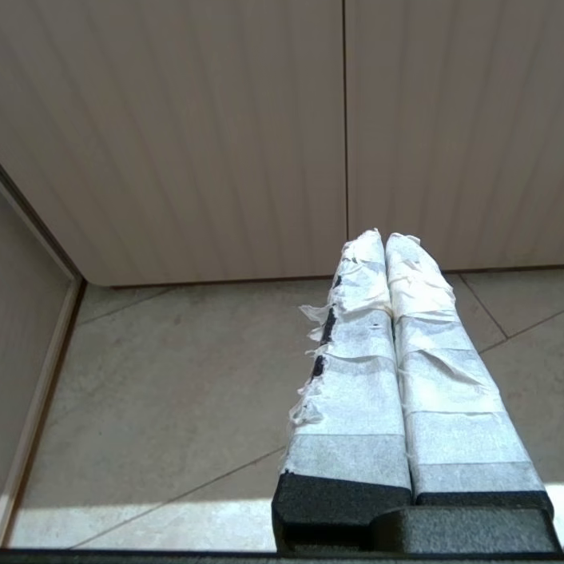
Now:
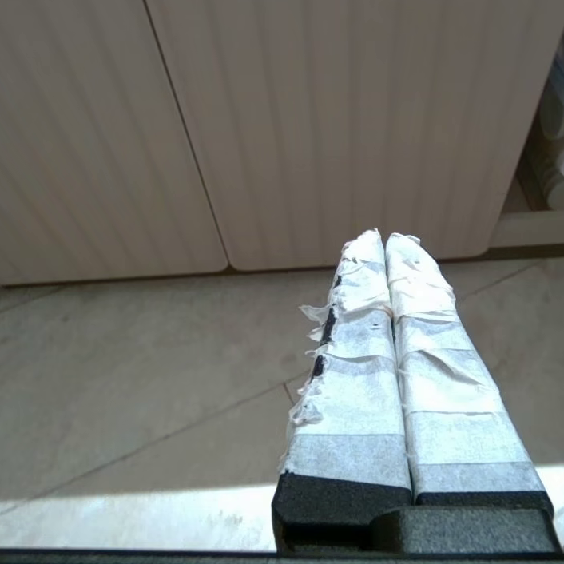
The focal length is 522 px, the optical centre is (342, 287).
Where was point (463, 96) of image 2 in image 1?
out of view
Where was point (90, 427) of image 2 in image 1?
[217, 431]
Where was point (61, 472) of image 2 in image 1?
[193, 476]
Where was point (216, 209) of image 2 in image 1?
[351, 212]
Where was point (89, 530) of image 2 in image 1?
[228, 535]
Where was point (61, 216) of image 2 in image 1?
[196, 218]
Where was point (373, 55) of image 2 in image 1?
[553, 59]
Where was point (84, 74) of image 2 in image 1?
[262, 75]
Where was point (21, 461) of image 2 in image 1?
[150, 464]
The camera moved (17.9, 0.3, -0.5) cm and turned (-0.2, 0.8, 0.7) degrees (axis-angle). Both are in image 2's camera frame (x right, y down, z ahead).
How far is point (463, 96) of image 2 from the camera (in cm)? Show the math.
Same point in image 1: out of view, so can't triangulate
Estimated depth ≈ 60.4 cm
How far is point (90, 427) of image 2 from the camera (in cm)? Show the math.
Same point in image 1: (217, 431)
Lens distortion: small
Corrected for the turn = (217, 431) rotated by (0.2, -0.8, -0.7) degrees = (211, 431)
Shift in x = 211 - 90 = 121 px
Pixels from centre = 211 - 342 = -131 px
Depth = (focal length × move right - pixels from centre × move ahead) / shift = (522 × 17.9 - (-131) × (-0.5)) / 121 = (9343.8 - 65.5) / 121 = 9278.3 / 121 = 76.7 cm
